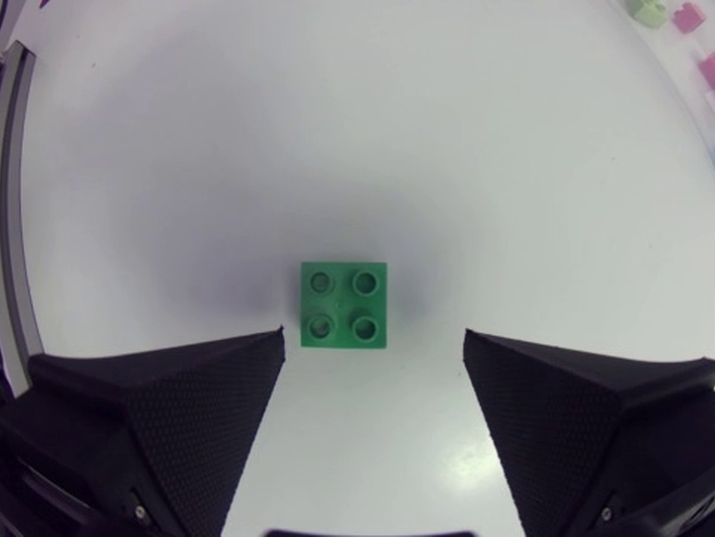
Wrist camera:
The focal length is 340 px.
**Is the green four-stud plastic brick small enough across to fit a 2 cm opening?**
No

